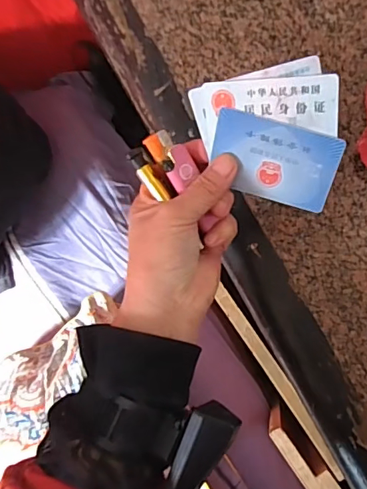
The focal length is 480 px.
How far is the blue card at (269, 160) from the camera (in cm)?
32.6
